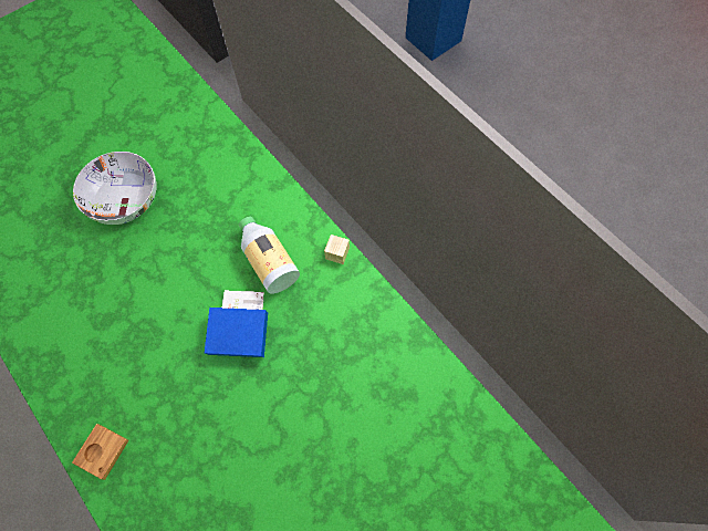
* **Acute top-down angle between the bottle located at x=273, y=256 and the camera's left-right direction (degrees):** 58°
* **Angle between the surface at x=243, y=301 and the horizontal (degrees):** 0°
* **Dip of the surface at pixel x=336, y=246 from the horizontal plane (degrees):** 0°
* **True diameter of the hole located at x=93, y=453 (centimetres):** 2.9 cm
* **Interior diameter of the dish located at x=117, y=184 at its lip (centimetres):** 14.7 cm
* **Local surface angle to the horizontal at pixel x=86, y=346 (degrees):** 0°
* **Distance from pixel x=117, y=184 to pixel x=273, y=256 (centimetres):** 37.7 cm
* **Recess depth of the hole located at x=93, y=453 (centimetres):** 1.0 cm
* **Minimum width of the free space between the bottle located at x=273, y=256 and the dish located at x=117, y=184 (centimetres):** 17.5 cm
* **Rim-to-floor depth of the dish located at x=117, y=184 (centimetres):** 4.3 cm
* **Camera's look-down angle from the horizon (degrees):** 67°
